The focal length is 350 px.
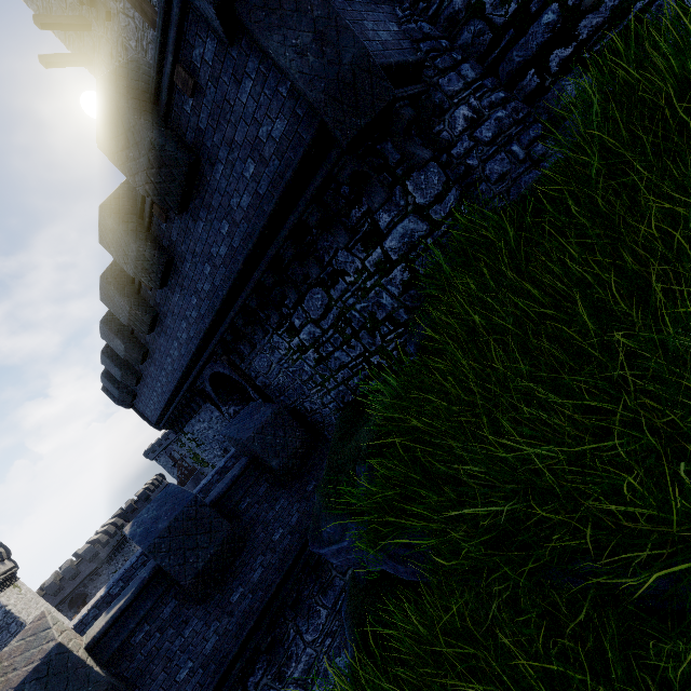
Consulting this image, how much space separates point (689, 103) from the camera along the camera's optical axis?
9.85 feet

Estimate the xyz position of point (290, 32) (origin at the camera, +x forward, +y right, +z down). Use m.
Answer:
(4.14, -0.65, -3.75)

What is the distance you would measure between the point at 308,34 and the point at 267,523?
384 inches

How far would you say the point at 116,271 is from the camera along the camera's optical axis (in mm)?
10359

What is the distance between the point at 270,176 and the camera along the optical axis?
550 cm

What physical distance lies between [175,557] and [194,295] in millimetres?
5970

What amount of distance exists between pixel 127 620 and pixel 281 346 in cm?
645

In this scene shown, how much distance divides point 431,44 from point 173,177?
490 cm

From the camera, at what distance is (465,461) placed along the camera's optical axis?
2.76m

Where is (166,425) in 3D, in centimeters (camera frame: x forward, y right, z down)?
(1934, -1000, 450)

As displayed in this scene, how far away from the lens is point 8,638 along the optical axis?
80.3 feet

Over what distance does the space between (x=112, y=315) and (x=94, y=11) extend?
10.1m

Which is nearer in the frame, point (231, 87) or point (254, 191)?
point (231, 87)

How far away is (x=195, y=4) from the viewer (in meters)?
4.39

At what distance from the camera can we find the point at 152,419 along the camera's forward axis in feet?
62.2

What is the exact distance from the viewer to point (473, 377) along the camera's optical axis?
3051mm

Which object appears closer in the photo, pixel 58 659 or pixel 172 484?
pixel 58 659

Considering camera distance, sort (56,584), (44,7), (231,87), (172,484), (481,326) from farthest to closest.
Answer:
(56,584) → (44,7) → (172,484) → (231,87) → (481,326)

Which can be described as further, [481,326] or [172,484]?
[172,484]

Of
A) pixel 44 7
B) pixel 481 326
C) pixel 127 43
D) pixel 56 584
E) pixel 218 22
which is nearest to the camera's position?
pixel 481 326

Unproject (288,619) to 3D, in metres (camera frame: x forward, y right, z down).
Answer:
(8.81, -1.45, 6.98)

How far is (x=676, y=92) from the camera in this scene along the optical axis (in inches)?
109

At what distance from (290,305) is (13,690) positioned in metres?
7.97
